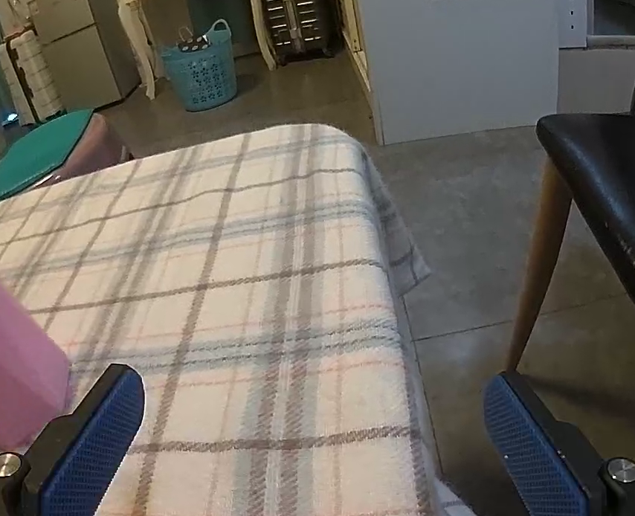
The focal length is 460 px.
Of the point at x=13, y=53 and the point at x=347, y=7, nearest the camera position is the point at x=347, y=7.
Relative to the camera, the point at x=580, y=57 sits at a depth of 118 centimetres.
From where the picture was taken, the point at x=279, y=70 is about 222 centimetres away.
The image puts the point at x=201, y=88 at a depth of 189 centimetres.
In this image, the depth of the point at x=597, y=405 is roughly 65 centimetres.
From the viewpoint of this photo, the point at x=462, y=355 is 79 centimetres away.
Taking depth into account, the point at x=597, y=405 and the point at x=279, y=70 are 210 centimetres apart.
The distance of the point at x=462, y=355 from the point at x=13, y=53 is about 287 centimetres.
